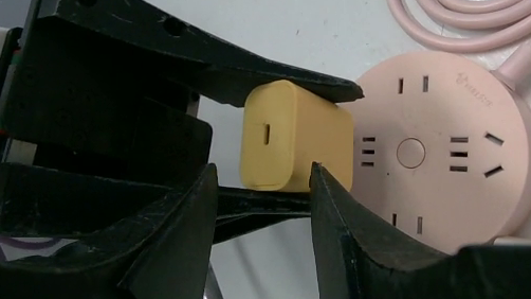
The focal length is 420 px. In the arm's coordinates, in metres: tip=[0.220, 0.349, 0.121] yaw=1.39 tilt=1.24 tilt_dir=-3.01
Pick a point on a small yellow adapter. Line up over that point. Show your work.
Small yellow adapter: at (293, 128)
Spot straight below the gripper: (273, 174)
Offset right in the picture: about 0.009 m
Offset up in the picture: about 0.016 m
Picture right, in the arm's axes = (cos(yaw), sin(yaw)) = (cos(1.39), sin(1.39)) = (0.180, 0.984)
Picture up, in the arm's axes = (-sin(yaw), cos(yaw)) = (-0.984, 0.180)
Move = offset right * picture right + offset up * picture up = 0.009 * (0.180, 0.984) + 0.016 * (-0.984, 0.180) = (-0.014, 0.012) m
New position = tip + move = (0.220, 0.349) + (-0.014, 0.012) = (0.206, 0.361) m
Length of the move = sqrt((-0.014)^2 + 0.012^2) = 0.018 m
Lined up already (within 0.02 m)? 0.018 < 0.02, so yes
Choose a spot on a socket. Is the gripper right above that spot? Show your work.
Socket: at (451, 156)
Spot straight below the gripper: (273, 174)
Offset right in the picture: about 0.038 m
Offset up in the picture: about 0.011 m
Picture right, in the arm's axes = (cos(yaw), sin(yaw)) = (cos(1.39), sin(1.39)) = (0.180, 0.984)
Picture up, in the arm's axes = (-sin(yaw), cos(yaw)) = (-0.984, 0.180)
Move = offset right * picture right + offset up * picture up = 0.038 * (0.180, 0.984) + 0.011 * (-0.984, 0.180) = (-0.004, 0.039) m
New position = tip + move = (0.220, 0.349) + (-0.004, 0.039) = (0.216, 0.388) m
Length of the move = sqrt((-0.004)^2 + 0.039^2) = 0.039 m
Lined up (within 0.02 m)? 0.039 >= 0.02, so no
